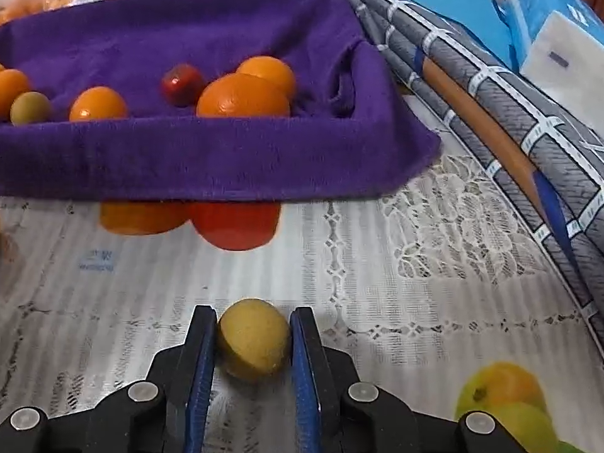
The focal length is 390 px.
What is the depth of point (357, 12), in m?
0.26
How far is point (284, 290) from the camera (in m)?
0.14
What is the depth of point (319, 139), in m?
0.15
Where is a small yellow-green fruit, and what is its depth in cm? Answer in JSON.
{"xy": [252, 338], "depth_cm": 10.7}
